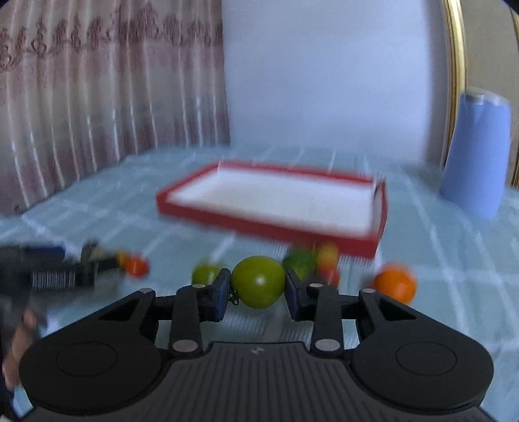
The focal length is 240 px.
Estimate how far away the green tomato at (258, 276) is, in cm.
13.6
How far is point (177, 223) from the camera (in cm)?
33.5
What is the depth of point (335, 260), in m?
0.226
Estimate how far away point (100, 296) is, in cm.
20.5
